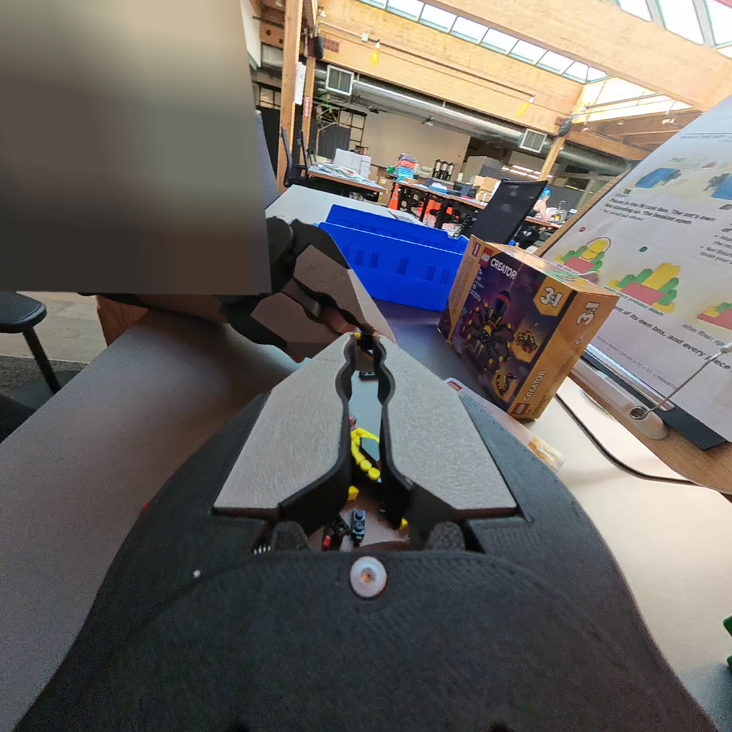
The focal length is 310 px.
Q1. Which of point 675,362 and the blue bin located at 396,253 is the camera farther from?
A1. blue bin located at 396,253

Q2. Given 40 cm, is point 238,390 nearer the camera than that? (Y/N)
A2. Y

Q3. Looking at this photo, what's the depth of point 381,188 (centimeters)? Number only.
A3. 301.7

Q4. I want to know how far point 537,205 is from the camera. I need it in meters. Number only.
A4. 4.669

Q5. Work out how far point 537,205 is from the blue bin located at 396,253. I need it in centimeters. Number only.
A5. 541.7

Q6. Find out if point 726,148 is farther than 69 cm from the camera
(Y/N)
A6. N

